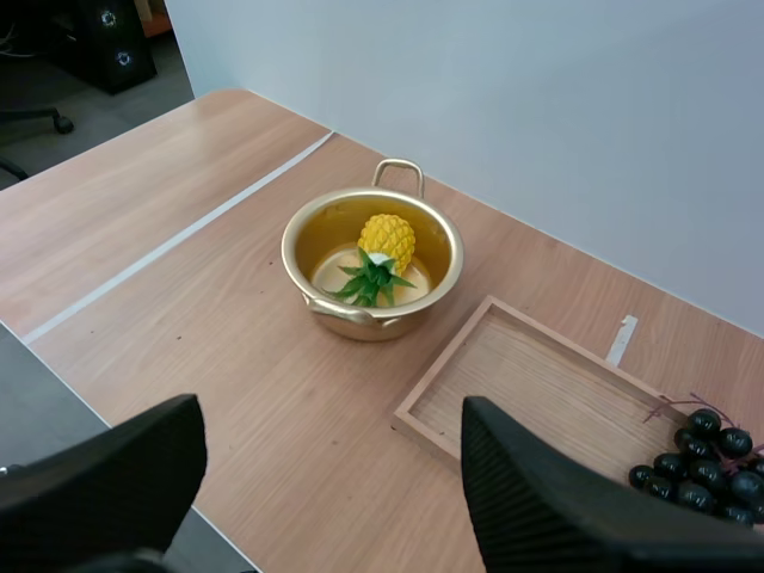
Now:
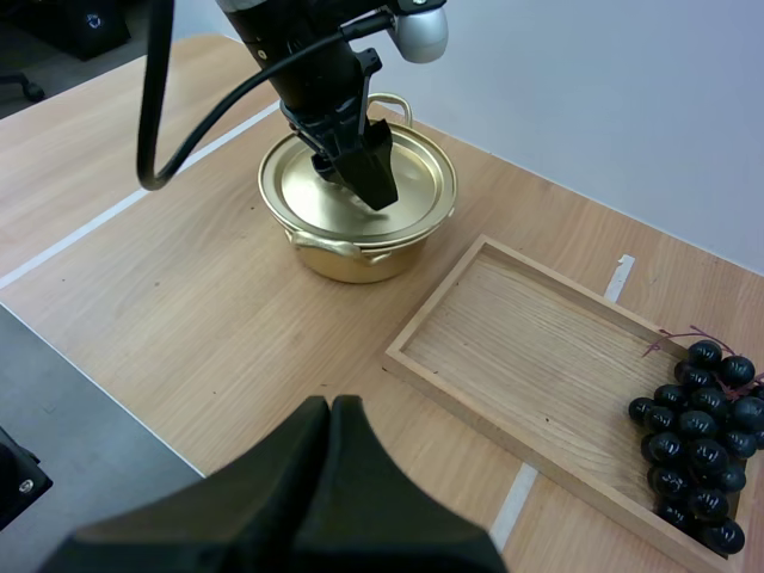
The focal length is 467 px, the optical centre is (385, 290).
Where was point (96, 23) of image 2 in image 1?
[125, 60]
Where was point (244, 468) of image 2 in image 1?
on the gripper
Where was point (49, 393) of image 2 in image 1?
[64, 420]
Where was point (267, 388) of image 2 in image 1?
[281, 445]
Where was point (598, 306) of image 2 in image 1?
[600, 369]
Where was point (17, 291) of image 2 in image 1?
[50, 342]
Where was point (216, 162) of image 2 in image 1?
[237, 217]
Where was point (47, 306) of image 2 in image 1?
[76, 357]
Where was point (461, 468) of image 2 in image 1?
[465, 531]
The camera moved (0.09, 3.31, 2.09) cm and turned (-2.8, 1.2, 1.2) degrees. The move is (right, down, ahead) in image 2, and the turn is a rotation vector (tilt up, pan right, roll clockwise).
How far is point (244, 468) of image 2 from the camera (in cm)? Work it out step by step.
In image 1: it moves with the camera, so can't triangulate
Estimated depth ≈ 7.5 cm
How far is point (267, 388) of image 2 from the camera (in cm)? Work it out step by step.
In image 1: (281, 445)
Lens distortion: small
Without the rotation = (281, 445) rotated by (2.8, -1.2, -1.2) degrees = (275, 423)
Shift in y = 423 - 388 = 35 px
Pixels from centre = 423 - 290 = 133 px
Depth = (focal length × move down - pixels from centre × move ahead) / shift = (467 × 3.31 - 133 × 2.09) / 35 = (1545.77 - 277.97) / 35 = 1267.8 / 35 = 36.2 cm
